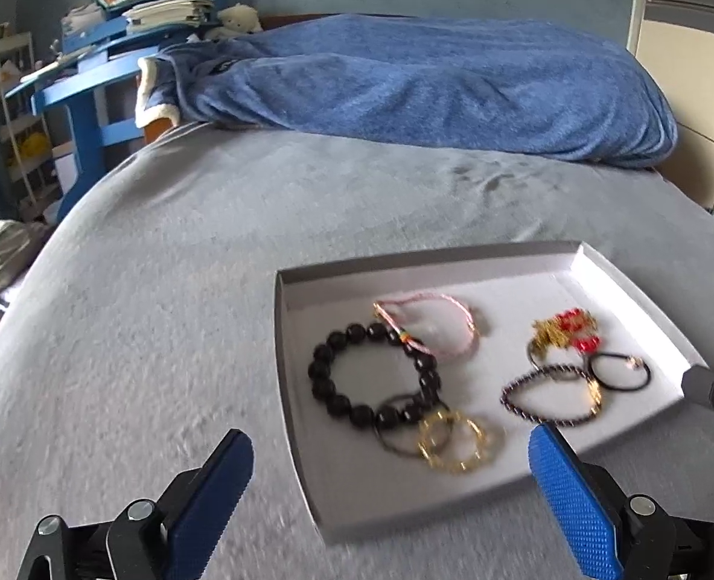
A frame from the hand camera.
- From where this photo was taken, how far away is the shallow white tray at pixel (x=513, y=294)? Measure in m.
- 0.300 m
- Calculate the distance from the grey bed cover at pixel (x=151, y=294) to the blue blanket at pixel (x=423, y=83). Measure in m.
- 0.717 m
- Please report the distance between the lens and the spot at pixel (x=215, y=405). Measure in m.
- 0.213 m
